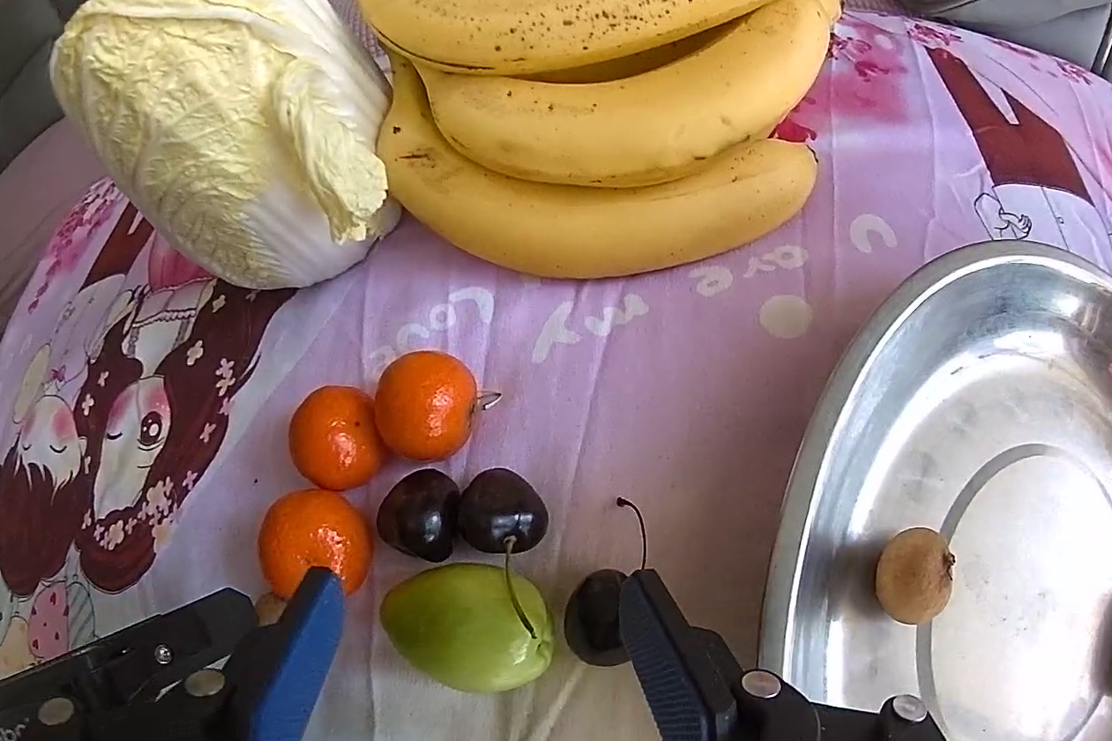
Camera distance of the small brown fruit at (914,565) in centimeters? 10.6 cm
I'm wondering whether the dark cherry at (414,513) is less wide than 1 cm. Answer yes or no. no
How far is it from the small brown fruit at (914,565) over to the dark cherry at (414,513) in centimeters? 14.9 cm
Can you tell me which is farther away, the dark cherry at (414,513) or the green fruit at (454,621)? the dark cherry
